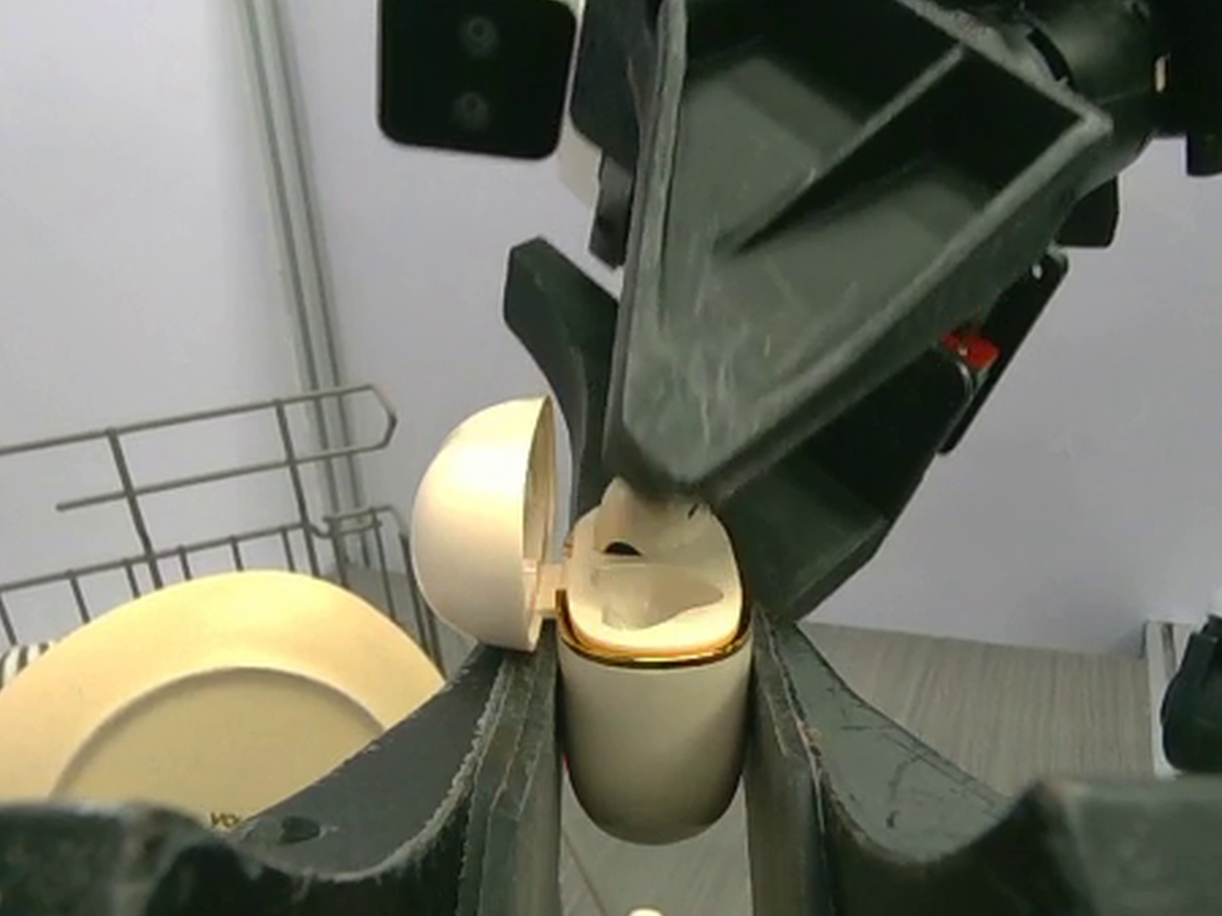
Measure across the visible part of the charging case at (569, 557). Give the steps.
True size ≈ 5.1 cm
Opposite edges: (466, 421), (738, 779)
Size in the image = sqrt((738 - 466)^2 + (779 - 421)^2) = 450 px
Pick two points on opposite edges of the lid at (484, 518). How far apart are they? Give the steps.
True size ≈ 2.6 cm
Opposite edges: (480, 412), (489, 642)
Size in the image = sqrt((489 - 480)^2 + (642 - 412)^2) = 230 px
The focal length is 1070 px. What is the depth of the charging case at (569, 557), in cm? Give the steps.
Distance = focal length * true size / size in the image = 1070 * 5.1 / 450 = 12.1 cm
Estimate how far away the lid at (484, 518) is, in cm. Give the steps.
Distance = focal length * true size / size in the image = 1070 * 2.6 / 230 = 12.1 cm
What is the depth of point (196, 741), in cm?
39.7
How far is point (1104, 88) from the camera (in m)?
0.228
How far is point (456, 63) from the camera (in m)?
0.230
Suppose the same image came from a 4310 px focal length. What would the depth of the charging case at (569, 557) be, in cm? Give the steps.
Distance = focal length * true size / size in the image = 4310 * 5.1 / 450 = 48.8 cm
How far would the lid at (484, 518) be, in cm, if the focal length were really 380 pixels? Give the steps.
Distance = focal length * true size / size in the image = 380 * 2.6 / 230 = 4.3 cm
